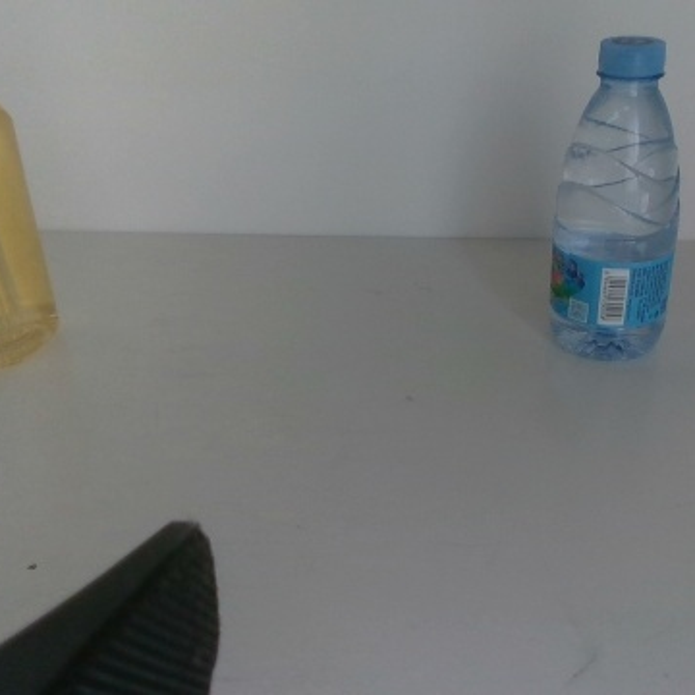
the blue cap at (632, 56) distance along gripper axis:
13 inches
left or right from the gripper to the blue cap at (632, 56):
Right
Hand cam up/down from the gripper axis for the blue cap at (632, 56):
Up
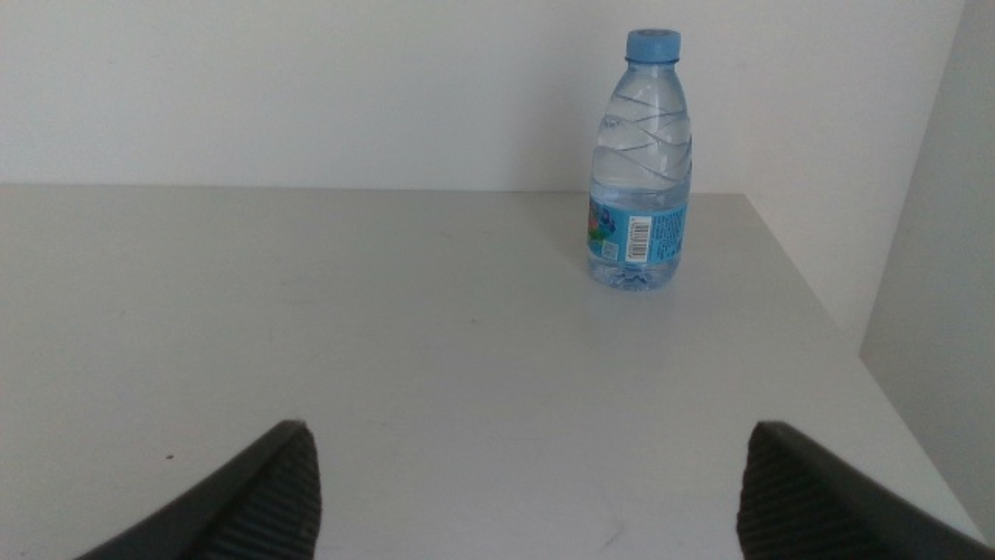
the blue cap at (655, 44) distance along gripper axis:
13 inches
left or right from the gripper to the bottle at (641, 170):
Right
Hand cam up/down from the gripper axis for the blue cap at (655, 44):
Up
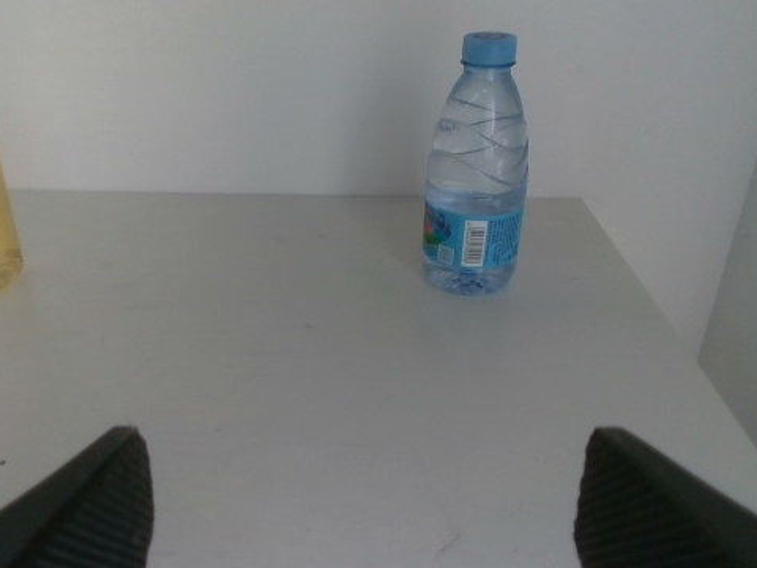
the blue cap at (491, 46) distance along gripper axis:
13 inches
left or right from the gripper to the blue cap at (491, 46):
Right
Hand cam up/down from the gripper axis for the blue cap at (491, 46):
Up
